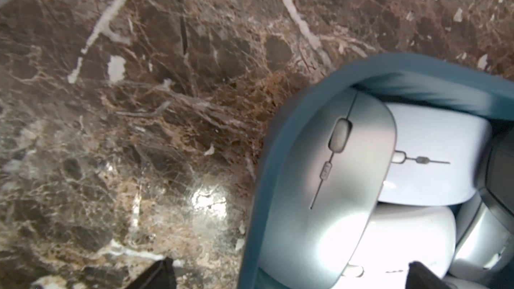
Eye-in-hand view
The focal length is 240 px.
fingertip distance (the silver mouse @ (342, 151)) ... 2.2 inches.
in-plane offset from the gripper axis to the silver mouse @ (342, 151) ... 1.0 inches to the right and 1.1 inches up.
